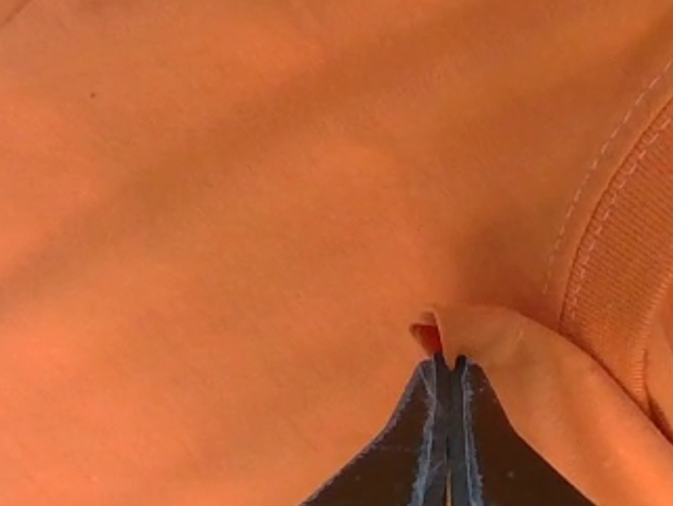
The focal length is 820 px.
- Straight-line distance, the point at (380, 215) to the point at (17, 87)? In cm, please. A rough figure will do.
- 8 centimetres
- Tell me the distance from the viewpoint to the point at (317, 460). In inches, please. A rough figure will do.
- 8 inches
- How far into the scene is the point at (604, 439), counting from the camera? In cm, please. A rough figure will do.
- 16 centimetres
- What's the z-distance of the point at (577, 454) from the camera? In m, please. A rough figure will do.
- 0.16 metres
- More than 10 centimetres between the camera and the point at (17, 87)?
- yes
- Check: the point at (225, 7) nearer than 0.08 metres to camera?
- no
